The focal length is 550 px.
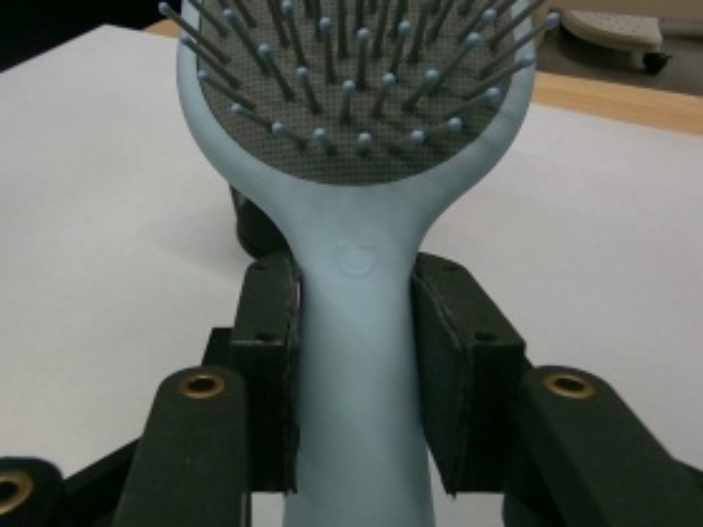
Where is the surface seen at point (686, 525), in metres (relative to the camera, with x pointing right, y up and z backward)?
(0.028, -0.022, -0.049)

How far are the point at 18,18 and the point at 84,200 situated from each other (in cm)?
75.8

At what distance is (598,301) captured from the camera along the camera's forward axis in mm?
256

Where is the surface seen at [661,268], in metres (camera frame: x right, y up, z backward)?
(0.144, -0.002, -0.269)

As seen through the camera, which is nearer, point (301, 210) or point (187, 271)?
point (301, 210)

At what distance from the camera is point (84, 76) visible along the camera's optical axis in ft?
1.623

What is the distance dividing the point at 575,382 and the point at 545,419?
11 mm

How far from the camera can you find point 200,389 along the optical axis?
0.065 meters

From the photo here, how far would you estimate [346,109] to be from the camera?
8.3cm

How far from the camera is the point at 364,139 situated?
3.27 inches

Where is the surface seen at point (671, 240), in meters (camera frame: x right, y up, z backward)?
(0.157, 0.011, -0.283)

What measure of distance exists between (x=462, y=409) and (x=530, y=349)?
0.583ft

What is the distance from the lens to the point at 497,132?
9.0 cm

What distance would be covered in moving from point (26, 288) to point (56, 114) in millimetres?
220

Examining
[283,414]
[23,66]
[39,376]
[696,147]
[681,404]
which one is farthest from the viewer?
[23,66]

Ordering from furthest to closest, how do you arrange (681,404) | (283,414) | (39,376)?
(39,376) > (681,404) > (283,414)

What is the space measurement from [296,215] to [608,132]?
334 mm

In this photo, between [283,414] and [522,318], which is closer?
[283,414]

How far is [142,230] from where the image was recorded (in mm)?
315

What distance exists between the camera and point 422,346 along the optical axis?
0.281 feet

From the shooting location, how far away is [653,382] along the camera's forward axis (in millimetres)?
224

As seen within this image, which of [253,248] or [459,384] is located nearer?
[459,384]
